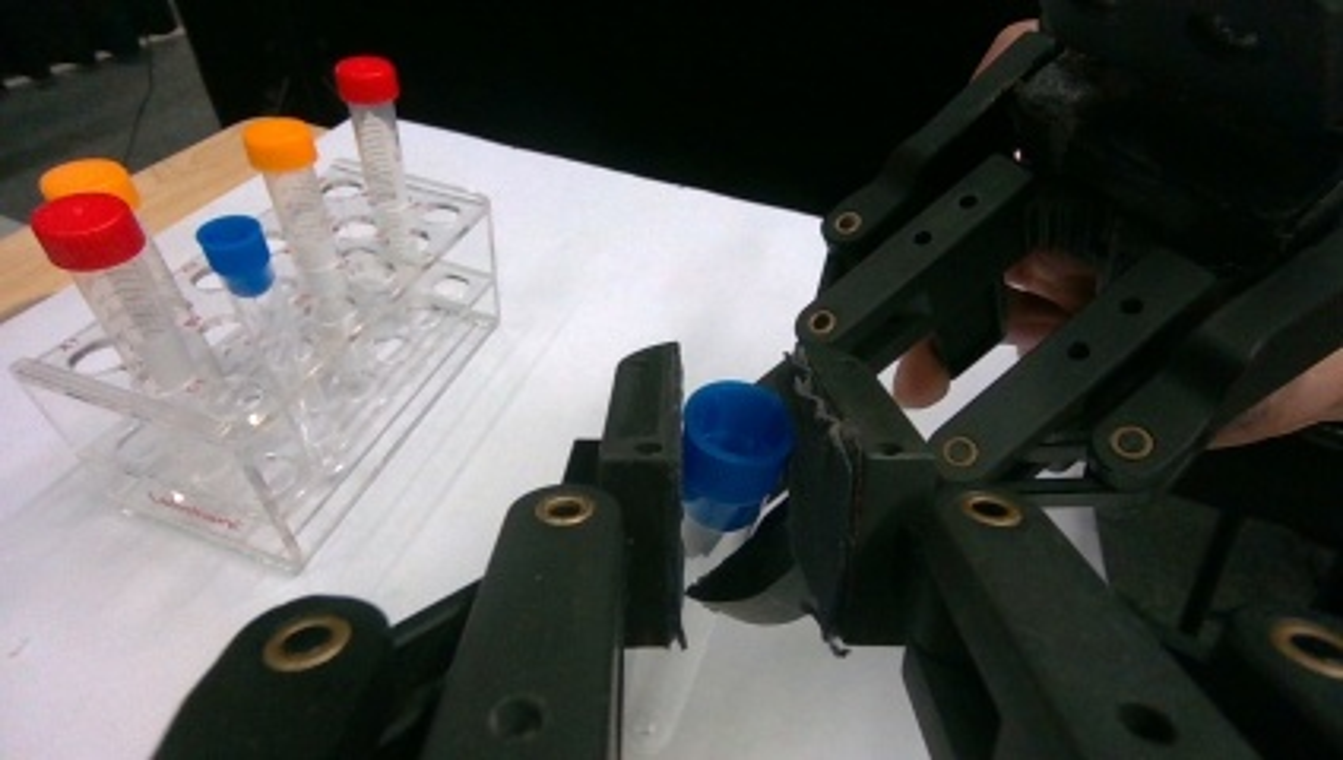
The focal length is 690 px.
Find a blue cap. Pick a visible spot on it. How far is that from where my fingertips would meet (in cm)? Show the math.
Where the fingertips would meet: pixel (730, 426), depth ≈ 11.4 cm
Blue cap: pixel (733, 454), depth ≈ 9.1 cm
Ahead = object depth − fingertip depth = 9.1 − 11.4 = -2.3 cm
Right of the fingertips ≈ -0.1 cm
Down from the fingertips ≈ 0.2 cm
Total distance = √(ahead² + right² + down²) = √((-2.3)² + (-0.1)² + 0.2²) = 2.3 cm
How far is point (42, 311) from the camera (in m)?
0.329
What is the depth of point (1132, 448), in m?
0.098
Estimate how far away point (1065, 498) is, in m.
0.106
